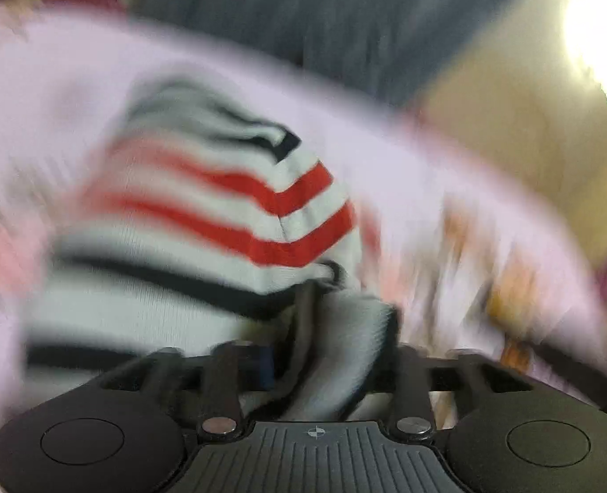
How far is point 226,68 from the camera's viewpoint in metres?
0.424

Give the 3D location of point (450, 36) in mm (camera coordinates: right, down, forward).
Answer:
(648, -955, 1160)

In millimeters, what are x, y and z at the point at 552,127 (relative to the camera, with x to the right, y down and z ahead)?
(1607, -784, 1591)

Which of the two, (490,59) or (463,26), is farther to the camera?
(490,59)

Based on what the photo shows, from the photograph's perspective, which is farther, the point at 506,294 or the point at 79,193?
the point at 506,294

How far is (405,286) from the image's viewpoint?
0.325 m

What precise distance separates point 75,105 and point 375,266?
0.347 m

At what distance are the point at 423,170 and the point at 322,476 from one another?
532 mm

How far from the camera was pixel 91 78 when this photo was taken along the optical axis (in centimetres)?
28.1

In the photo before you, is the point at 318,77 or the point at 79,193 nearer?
the point at 79,193

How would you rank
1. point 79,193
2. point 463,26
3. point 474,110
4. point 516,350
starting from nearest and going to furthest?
point 79,193 → point 516,350 → point 463,26 → point 474,110

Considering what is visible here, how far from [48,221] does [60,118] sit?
12.7 centimetres

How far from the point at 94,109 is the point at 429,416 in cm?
35.4

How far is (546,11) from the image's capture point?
105.8 centimetres

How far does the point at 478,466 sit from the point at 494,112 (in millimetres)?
2019

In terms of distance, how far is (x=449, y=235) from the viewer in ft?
1.416

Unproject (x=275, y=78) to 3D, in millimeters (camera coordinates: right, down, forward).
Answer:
(-47, -264, 471)

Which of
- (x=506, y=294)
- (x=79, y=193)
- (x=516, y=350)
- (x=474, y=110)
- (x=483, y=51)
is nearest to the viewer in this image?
(x=79, y=193)

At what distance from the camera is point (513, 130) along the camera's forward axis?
1.630 meters

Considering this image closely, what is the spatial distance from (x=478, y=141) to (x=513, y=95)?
0.377 m

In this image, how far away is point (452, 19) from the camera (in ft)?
3.643

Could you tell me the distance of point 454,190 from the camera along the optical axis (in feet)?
1.750

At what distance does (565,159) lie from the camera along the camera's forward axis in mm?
1762
